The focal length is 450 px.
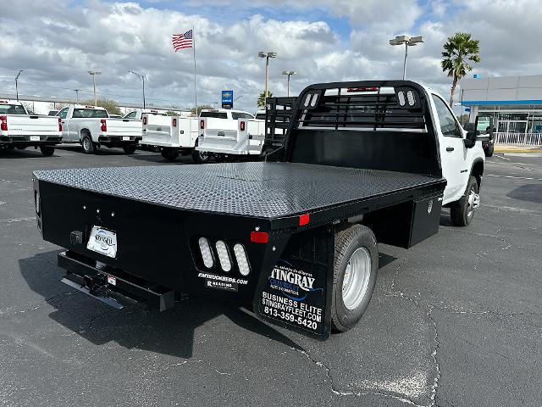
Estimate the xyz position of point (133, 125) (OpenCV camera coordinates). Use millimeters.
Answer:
(-5517, -3141, 18000)

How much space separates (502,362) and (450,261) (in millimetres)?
2409

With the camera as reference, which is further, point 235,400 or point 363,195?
point 363,195

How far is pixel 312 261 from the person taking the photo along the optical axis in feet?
9.44

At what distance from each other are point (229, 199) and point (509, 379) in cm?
217

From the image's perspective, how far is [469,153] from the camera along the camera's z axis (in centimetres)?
628

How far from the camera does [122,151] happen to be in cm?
2109

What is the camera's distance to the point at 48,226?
3.44 meters

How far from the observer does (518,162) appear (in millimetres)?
21984

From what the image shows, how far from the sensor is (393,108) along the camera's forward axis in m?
5.34

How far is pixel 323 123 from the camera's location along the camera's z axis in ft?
19.3

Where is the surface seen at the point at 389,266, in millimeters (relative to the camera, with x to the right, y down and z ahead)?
(1368, 725, 5160)

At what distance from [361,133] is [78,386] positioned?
4.06m

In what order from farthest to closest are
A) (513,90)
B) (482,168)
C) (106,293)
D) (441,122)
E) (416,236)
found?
(513,90) → (482,168) → (441,122) → (416,236) → (106,293)

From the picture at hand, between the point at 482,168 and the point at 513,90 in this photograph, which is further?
the point at 513,90

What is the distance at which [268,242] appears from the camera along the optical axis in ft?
7.62

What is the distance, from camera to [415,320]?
3.78 m

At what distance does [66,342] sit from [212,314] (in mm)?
1134

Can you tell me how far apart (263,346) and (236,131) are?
10940 millimetres

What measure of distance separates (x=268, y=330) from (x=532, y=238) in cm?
510

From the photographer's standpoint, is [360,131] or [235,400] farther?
[360,131]

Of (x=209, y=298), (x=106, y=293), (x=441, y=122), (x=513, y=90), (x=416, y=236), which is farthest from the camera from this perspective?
(x=513, y=90)

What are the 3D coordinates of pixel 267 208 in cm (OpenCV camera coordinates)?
(-2, 3, 251)
